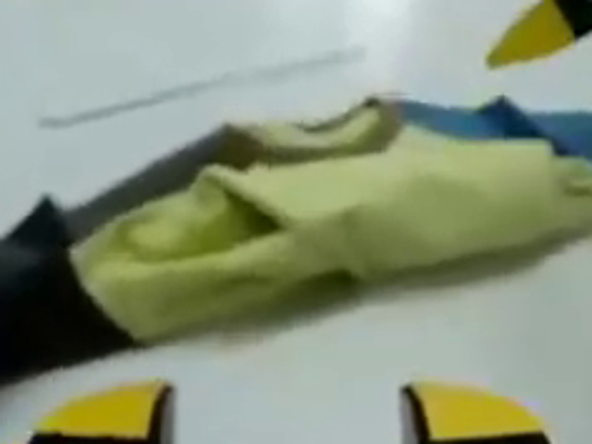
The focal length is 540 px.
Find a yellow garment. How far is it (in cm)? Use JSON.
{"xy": [209, 252], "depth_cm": 22.5}
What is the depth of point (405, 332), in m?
0.22
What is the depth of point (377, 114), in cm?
38.2
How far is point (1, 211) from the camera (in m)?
0.29
